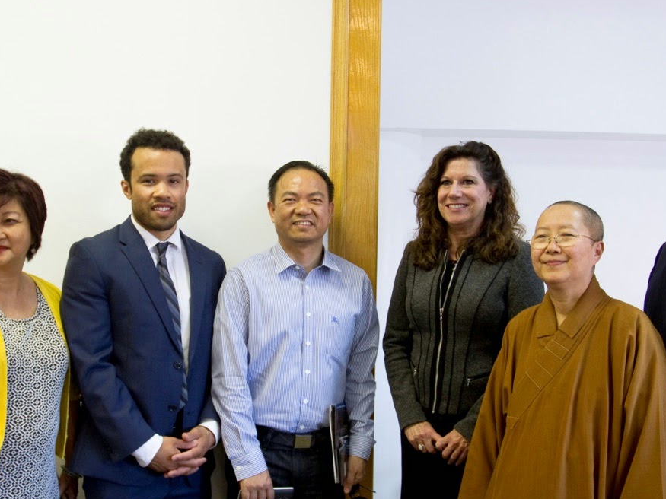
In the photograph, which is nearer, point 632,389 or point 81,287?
point 632,389

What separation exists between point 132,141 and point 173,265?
0.40 m

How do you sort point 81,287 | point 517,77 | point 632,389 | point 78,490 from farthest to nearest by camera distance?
point 517,77
point 78,490
point 81,287
point 632,389

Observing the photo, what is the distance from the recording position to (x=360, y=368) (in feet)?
7.19

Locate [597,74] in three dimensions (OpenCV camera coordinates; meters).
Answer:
(1.39, -0.92, 3.55)

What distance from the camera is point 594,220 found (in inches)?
65.1

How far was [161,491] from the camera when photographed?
1.97 m

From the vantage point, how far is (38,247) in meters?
1.78

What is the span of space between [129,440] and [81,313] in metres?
0.39

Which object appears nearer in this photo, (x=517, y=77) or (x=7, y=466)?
(x=7, y=466)

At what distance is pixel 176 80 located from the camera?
2374 mm

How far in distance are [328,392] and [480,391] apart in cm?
47

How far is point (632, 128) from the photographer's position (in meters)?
3.57

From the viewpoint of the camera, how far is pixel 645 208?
3773 millimetres

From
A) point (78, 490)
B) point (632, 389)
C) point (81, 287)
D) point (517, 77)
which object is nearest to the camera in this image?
point (632, 389)

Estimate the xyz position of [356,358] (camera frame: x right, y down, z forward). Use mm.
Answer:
(78, 364, 2199)

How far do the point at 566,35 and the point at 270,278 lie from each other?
93.0 inches

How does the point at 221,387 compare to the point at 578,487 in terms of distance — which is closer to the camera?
the point at 578,487

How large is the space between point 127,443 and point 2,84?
136 cm

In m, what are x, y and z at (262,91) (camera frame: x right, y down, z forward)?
(-0.25, -0.56, 2.38)

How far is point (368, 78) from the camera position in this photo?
2.38 m

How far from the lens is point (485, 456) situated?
5.78 ft

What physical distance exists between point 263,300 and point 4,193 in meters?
0.79
